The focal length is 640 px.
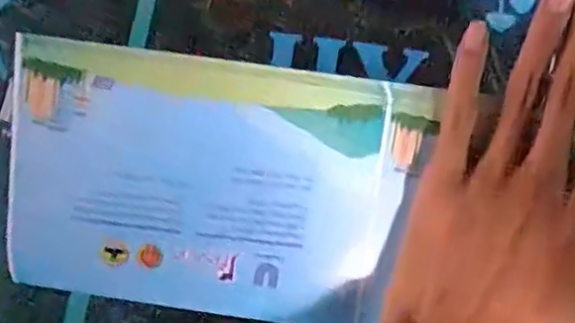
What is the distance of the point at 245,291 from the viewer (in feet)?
0.926

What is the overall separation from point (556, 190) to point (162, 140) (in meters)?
0.164

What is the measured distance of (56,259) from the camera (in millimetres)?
278

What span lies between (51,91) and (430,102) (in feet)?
0.524

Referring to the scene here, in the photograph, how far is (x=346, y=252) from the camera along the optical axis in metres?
0.285

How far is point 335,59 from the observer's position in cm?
34.1

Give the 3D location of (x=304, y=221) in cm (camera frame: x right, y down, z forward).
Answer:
(0.8, 2.6, 28.2)

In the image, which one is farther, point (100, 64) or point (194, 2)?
point (194, 2)

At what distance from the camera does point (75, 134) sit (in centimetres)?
26.8

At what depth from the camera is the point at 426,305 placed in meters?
0.258

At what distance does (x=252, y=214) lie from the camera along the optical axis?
0.282 m

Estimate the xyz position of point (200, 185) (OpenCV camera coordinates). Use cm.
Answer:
(-3.7, 1.1, 27.9)

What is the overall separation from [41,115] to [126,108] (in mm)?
34

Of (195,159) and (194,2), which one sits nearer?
(195,159)

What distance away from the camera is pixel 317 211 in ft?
0.924

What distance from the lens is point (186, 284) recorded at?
0.926 ft

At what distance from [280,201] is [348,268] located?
4.3 centimetres

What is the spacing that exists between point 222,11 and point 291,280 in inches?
5.99

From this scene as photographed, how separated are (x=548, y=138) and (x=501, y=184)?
28mm

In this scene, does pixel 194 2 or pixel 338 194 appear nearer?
pixel 338 194

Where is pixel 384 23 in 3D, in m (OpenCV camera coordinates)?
(0.052, -0.074, 0.348)
